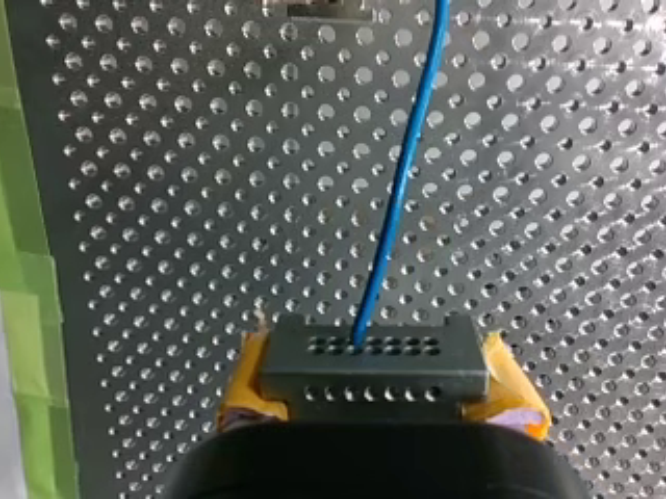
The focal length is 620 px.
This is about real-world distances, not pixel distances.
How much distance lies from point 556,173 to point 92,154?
26.4cm

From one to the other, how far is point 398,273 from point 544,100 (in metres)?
0.126

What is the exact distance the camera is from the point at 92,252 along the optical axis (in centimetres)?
39.8

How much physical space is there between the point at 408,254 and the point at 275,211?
0.083 meters

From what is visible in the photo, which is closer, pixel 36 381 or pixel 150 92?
pixel 150 92

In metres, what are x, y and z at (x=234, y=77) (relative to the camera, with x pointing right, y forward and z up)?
(-0.053, 0.346, 0.093)

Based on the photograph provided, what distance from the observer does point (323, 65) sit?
0.337m

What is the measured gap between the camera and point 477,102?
1.090ft

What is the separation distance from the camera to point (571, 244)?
354 millimetres

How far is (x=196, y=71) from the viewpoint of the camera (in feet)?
1.139

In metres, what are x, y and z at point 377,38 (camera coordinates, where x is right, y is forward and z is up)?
(0.023, 0.328, 0.109)

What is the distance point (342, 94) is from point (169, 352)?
0.206 metres

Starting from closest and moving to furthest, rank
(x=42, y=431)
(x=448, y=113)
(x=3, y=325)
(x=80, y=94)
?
(x=448, y=113) < (x=80, y=94) < (x=3, y=325) < (x=42, y=431)

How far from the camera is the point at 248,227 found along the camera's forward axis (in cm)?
37.8

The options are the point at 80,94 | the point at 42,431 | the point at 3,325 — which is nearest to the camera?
the point at 80,94

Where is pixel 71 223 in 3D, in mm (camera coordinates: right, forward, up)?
(-159, 392, 16)

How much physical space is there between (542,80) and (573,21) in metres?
0.031

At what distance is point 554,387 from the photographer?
0.391 metres

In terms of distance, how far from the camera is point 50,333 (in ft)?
1.397

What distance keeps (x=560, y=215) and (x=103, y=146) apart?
265 mm

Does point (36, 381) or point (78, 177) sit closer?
point (78, 177)

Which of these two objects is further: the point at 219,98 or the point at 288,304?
the point at 288,304

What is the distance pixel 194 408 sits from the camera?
43.3cm
